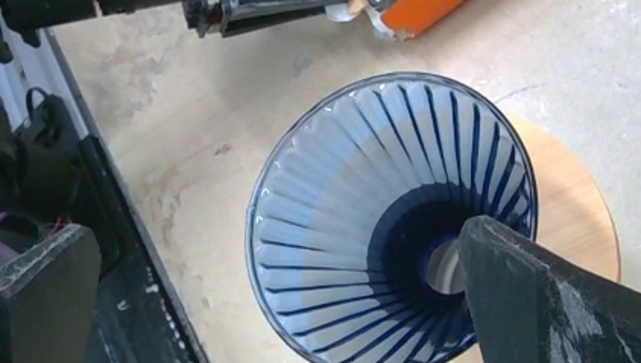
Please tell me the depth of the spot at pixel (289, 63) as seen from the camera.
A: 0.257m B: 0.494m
B
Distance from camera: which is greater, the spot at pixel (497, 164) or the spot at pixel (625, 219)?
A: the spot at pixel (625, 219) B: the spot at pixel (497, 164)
A
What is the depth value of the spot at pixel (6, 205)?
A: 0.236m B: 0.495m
B
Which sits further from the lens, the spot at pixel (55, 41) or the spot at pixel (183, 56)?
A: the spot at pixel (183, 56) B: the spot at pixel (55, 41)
B
